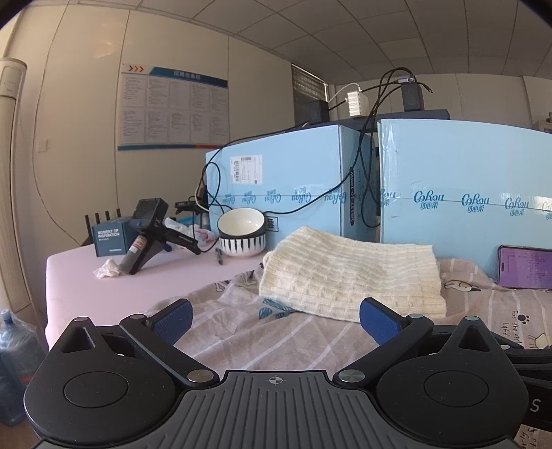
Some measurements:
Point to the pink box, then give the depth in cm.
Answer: not in view
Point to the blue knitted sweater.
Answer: not in the image
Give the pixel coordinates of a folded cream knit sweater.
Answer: x=348, y=276
